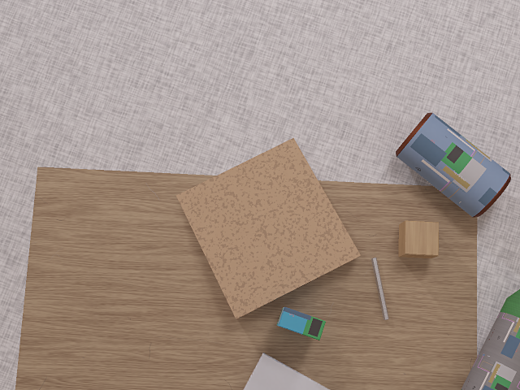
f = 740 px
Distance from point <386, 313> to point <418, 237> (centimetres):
9.8
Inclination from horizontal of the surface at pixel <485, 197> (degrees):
28
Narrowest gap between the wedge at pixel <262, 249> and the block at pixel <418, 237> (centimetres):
5.0
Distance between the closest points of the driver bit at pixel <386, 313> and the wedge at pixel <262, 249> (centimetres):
1.7
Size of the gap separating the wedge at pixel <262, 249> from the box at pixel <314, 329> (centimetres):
1.2
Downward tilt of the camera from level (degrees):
81
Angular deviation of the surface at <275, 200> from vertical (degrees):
78
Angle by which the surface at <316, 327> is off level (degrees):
0
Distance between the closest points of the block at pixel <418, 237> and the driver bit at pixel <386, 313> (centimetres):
2.6
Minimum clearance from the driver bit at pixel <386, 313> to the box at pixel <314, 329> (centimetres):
7.4
